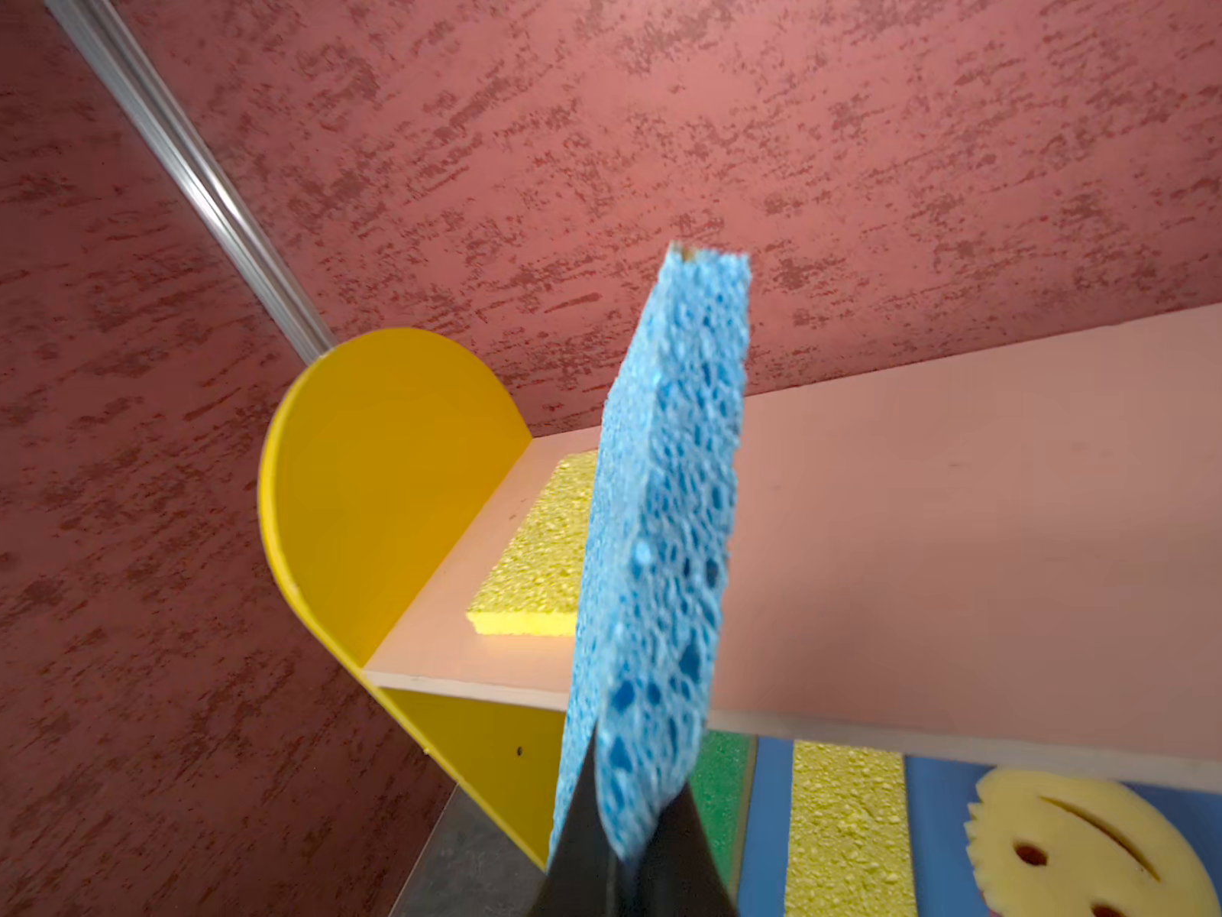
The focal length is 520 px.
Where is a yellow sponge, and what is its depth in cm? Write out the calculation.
Location: (851, 873)
Endpoints: (790, 829), (908, 829)
Span in the image = 908 - 790 = 118 px
Real span ≈ 7.4 cm
Depth = focal length × real span / span in the image = 520 × 7.4 / 118 = 32.6 cm
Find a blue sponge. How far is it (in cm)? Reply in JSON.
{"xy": [663, 504], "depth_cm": 7.3}
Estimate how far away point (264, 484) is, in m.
0.25
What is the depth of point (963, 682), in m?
0.15
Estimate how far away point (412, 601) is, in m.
0.30
